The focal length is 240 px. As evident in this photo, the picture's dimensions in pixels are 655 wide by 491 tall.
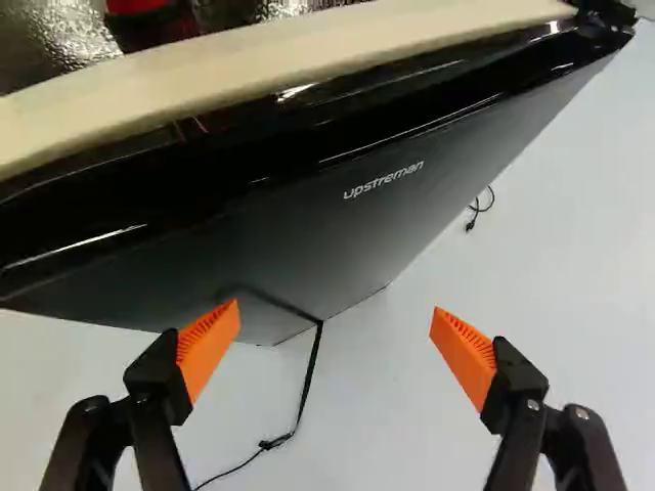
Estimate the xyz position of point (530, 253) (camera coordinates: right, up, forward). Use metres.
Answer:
(0.832, 0.010, 1.040)

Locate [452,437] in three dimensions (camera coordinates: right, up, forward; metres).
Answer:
(0.371, -0.577, 0.772)

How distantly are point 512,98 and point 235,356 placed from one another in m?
0.895

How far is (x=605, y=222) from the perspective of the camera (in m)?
1.124

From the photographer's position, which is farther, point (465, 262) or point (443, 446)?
point (465, 262)

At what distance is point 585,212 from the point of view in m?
1.138

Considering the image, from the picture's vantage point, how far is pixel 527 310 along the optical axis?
0.945 meters

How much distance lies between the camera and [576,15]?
0.183 m

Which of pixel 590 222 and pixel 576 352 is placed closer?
pixel 576 352

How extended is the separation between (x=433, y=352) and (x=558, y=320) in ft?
1.748

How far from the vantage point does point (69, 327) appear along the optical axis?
798 mm

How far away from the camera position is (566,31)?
181mm

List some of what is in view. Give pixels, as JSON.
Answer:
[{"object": "cream strip", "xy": [308, 56]}]

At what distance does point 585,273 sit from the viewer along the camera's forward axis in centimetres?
102.1

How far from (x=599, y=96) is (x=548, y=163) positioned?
2.729 ft

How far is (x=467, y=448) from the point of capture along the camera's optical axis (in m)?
0.762

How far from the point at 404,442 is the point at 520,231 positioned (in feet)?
3.165

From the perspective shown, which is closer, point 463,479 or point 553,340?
point 463,479
